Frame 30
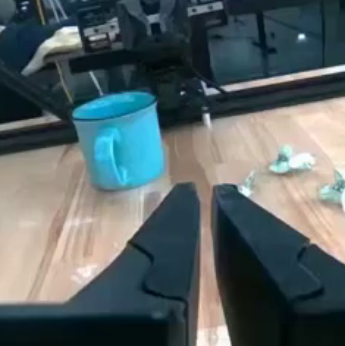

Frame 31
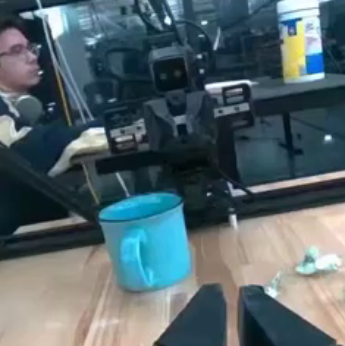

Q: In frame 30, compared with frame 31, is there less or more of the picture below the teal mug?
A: more
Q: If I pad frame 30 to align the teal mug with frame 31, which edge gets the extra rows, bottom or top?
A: top
